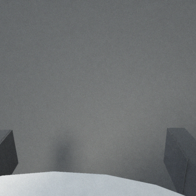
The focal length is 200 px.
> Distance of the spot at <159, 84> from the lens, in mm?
163 mm
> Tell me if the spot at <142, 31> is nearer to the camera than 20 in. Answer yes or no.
yes
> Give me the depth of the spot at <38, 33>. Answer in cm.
21.8 cm
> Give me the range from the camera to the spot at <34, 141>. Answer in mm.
176 mm
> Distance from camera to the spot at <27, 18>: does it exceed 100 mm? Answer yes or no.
yes
